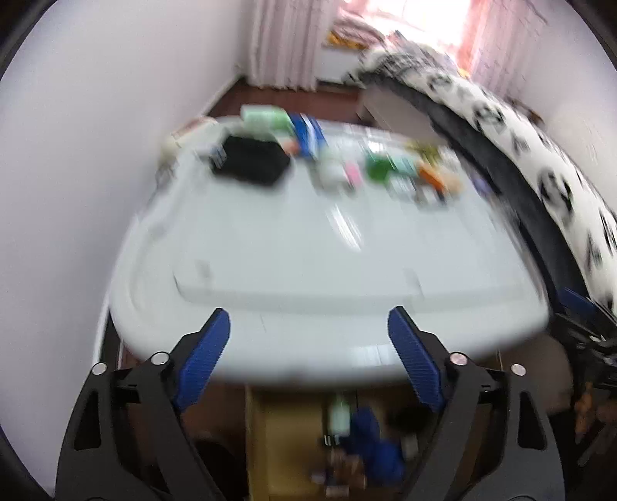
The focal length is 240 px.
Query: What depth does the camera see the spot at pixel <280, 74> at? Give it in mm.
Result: 1511 millimetres
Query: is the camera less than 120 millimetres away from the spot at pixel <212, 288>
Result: No
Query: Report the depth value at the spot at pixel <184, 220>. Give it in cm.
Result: 25.9 centimetres
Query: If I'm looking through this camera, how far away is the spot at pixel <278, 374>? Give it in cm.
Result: 17.6 centimetres
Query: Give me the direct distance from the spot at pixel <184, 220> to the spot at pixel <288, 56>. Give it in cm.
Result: 187.6 centimetres
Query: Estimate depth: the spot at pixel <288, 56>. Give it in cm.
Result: 140.0 centimetres
